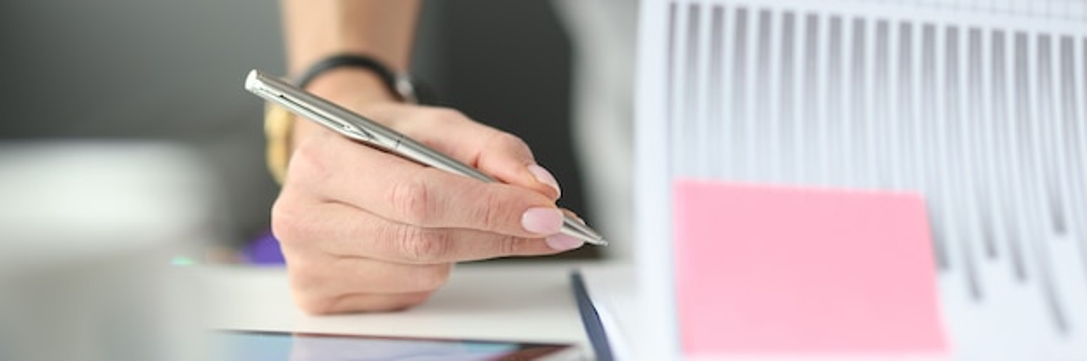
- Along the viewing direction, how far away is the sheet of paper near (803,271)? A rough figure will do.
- 45 centimetres.
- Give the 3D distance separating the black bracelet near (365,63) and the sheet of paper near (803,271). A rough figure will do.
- 23 centimetres.
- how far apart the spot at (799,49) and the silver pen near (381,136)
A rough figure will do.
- 14 centimetres.
